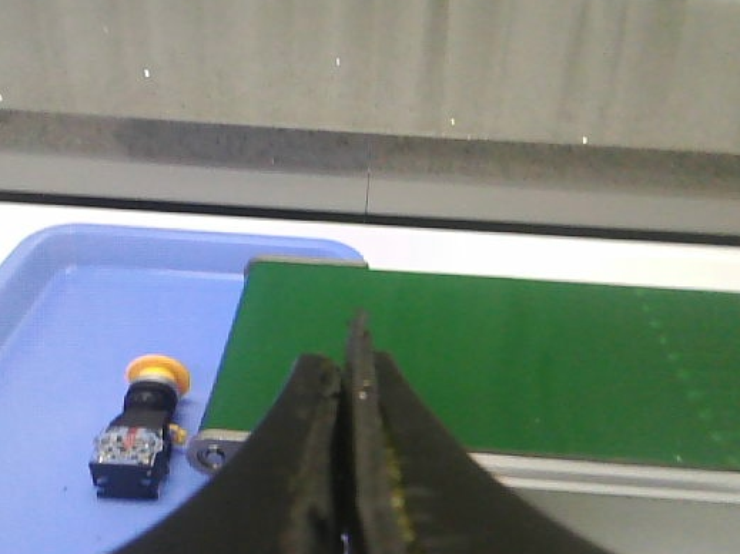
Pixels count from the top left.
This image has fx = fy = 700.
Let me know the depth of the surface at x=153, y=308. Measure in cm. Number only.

51.1

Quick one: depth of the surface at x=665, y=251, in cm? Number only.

63.3

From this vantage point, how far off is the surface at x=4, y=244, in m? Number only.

0.565

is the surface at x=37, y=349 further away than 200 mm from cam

Yes

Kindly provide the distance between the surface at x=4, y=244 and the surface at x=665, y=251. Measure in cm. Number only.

56.4

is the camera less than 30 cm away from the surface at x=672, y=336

No

